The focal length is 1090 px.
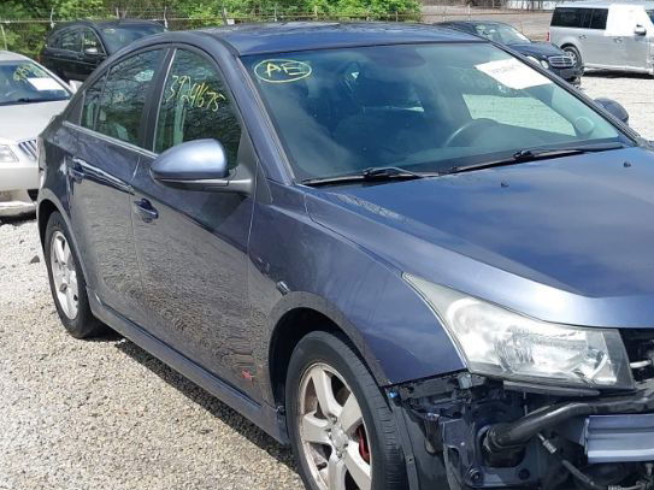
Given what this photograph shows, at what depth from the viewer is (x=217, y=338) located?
4596 mm

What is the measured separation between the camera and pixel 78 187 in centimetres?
594

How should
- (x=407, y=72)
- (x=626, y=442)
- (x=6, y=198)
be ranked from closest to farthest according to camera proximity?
(x=626, y=442), (x=407, y=72), (x=6, y=198)

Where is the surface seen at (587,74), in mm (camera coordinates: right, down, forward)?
(6172, -4066, 25756)

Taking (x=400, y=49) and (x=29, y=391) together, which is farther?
(x=29, y=391)

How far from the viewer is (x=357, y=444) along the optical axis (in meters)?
3.70

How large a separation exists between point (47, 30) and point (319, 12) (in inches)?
365

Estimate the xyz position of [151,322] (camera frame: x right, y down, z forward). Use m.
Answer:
(-0.84, 0.37, 5.32)

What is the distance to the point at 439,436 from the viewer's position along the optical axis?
10.8ft

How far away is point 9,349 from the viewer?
6664 millimetres

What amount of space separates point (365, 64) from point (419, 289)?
65.3 inches

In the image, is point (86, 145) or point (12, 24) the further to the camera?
point (12, 24)

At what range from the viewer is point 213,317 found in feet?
15.1

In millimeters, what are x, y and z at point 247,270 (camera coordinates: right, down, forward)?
(-301, 99, 4234)

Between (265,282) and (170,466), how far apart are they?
3.84 feet

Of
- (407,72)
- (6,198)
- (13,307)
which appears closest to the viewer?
(407,72)

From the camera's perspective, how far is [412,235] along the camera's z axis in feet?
11.8

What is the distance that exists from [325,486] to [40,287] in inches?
186

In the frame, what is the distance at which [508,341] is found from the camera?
10.6 ft

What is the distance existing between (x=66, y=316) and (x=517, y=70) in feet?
10.2

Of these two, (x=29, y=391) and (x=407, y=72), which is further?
(x=29, y=391)

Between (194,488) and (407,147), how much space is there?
65.1 inches

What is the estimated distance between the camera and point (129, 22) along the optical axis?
21.8 meters
